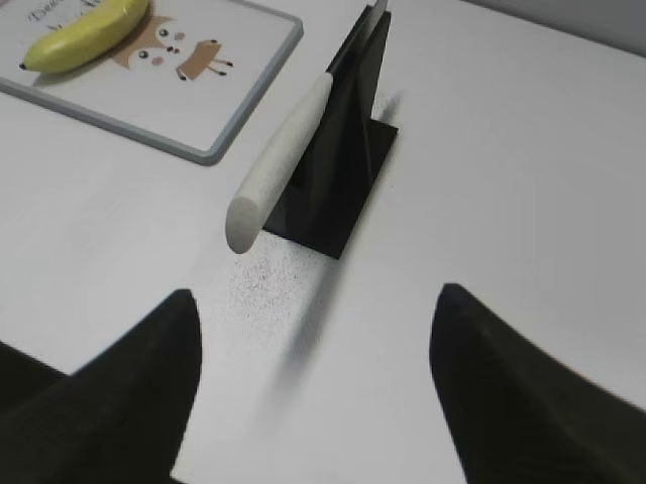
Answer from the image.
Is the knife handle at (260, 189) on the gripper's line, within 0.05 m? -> Yes
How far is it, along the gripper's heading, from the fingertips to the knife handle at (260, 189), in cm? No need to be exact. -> Around 14 cm
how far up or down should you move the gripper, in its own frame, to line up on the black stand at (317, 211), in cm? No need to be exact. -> 8 cm down
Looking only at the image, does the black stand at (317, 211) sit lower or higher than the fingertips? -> Higher
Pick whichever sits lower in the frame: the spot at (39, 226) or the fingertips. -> The fingertips
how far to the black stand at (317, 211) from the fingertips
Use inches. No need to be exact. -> Around 11 in
